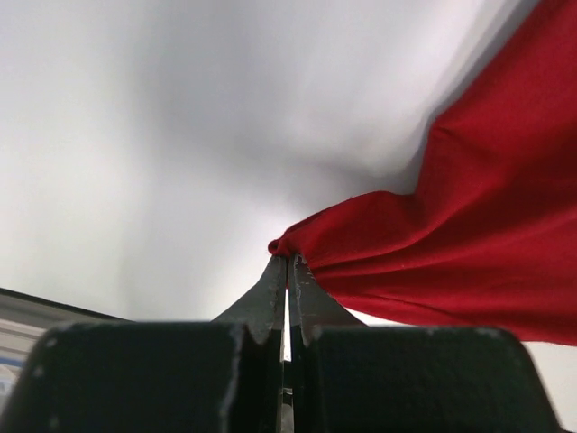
<question>Pick the farther one: the surface at (x=370, y=39) or the surface at (x=236, y=306).</question>
<answer>surface at (x=370, y=39)</answer>
<question>Pick the farther one: the surface at (x=60, y=223) or the surface at (x=33, y=309).</question>
<answer>surface at (x=33, y=309)</answer>
<question>Pick the farther one: the surface at (x=198, y=242) or the surface at (x=435, y=244).</question>
<answer>surface at (x=198, y=242)</answer>
